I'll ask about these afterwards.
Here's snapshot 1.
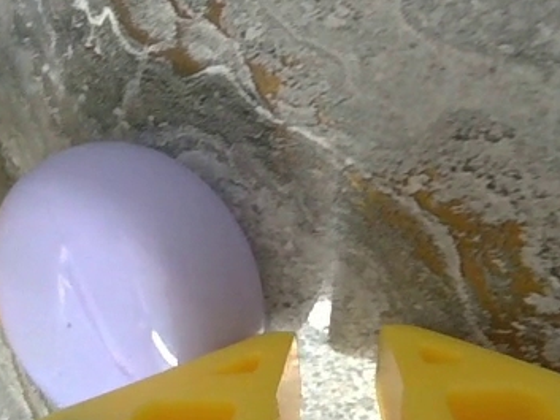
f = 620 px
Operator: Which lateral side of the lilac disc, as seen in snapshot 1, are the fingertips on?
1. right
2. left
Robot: 1
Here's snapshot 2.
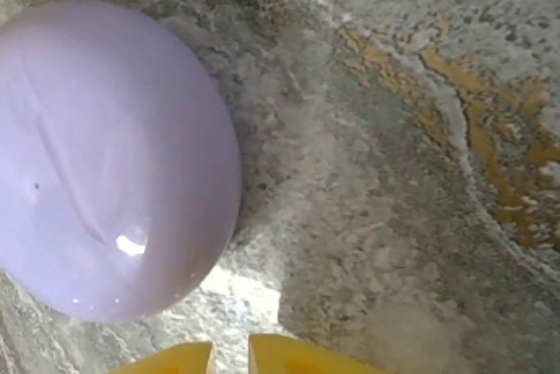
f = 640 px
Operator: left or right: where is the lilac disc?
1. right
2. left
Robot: 2
